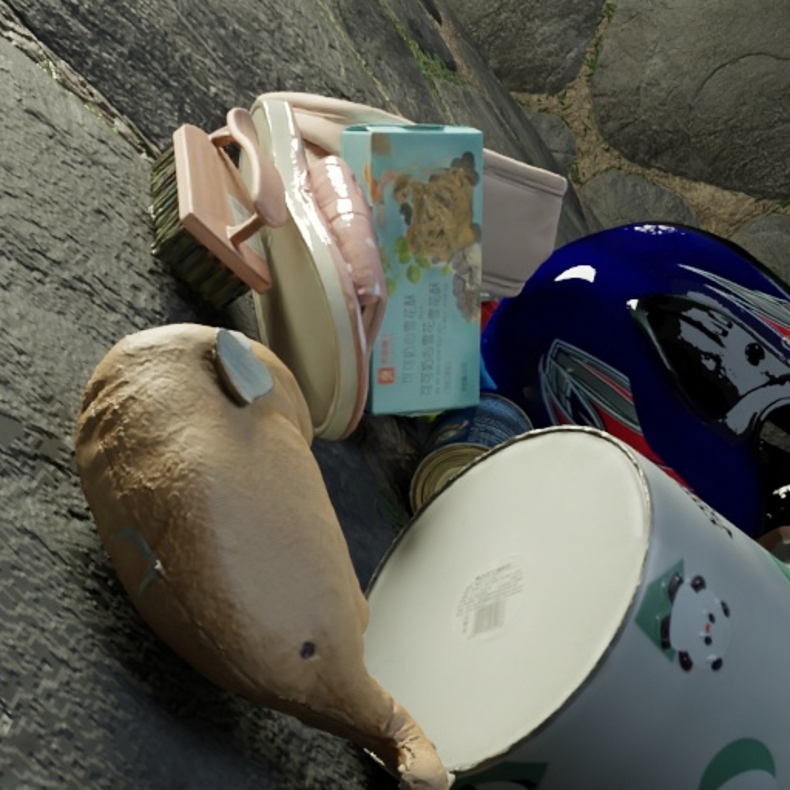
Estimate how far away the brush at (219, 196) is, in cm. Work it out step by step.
Edges: (230, 108), (229, 304)
Physical size across the line of sight ≈ 11.2 cm
Size in pixels = √((230 − 229)² + (304 − 108)²) = 196 px
Focal length ≈ 1420 px
Depth = focal length × physical size ÷ size in pixels = 1420 × 11.2 ÷ 196 = 81.1 cm
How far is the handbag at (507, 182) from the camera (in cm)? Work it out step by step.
Edges: (278, 92), (517, 294)
Physical size across the line of sight ≈ 22.2 cm
Size in pixels = √((517 − 278)² + (294 − 92)²) = 313 px
Depth = focal length × physical size ÷ size in pixels = 1420 × 22.2 ÷ 313 = 100.7 cm
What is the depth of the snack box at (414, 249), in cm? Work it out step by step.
Edges: (412, 124), (412, 416)
Physical size across the line of sight ≈ 17.9 cm
Size in pixels = 416 − 124 = 292 px
Depth = focal length × physical size ÷ size in pixels = 1420 × 17.9 ÷ 292 = 87.0 cm
